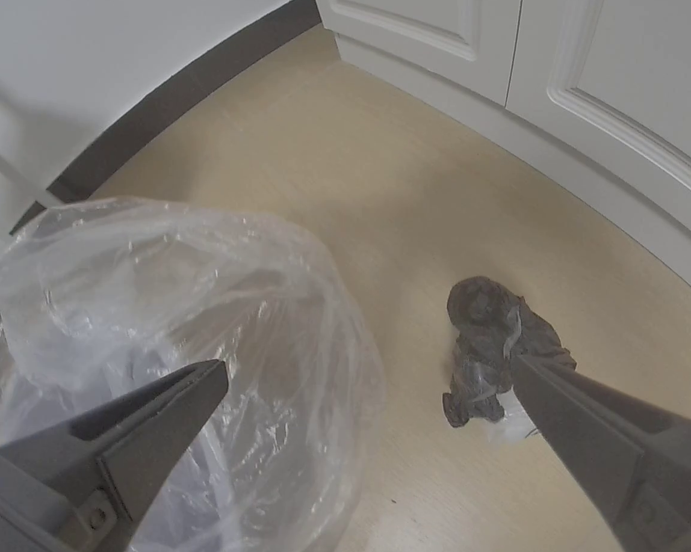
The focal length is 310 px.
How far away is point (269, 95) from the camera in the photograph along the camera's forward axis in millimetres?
575

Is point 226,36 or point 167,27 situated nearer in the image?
point 167,27

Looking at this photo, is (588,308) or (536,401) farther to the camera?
(588,308)

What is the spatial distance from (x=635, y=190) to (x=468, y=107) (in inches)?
10.13

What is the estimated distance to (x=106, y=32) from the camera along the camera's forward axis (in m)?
0.392

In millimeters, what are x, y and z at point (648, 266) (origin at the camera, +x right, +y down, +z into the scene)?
(383, 9, 294)

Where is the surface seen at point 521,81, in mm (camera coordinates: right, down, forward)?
(197, -208, 268)

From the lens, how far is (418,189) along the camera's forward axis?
41.4cm

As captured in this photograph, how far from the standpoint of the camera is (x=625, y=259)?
1.011ft

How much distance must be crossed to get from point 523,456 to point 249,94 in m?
0.775

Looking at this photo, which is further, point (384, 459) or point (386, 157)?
point (386, 157)

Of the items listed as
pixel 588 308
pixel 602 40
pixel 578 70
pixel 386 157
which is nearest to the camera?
pixel 602 40

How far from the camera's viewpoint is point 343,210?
43.3cm

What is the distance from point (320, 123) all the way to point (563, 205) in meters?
0.417

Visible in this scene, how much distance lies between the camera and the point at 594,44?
0.557 feet

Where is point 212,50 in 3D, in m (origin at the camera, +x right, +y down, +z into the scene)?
(-0.316, -0.493, 0.557)

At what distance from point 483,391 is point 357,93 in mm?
524

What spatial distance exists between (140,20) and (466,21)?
2.013 ft

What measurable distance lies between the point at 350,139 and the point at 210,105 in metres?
0.386

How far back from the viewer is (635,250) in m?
0.306

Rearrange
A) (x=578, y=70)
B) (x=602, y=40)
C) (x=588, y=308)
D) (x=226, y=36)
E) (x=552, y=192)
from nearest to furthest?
(x=602, y=40), (x=578, y=70), (x=588, y=308), (x=552, y=192), (x=226, y=36)

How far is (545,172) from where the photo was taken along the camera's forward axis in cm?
36.5

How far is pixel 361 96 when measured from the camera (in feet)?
1.672
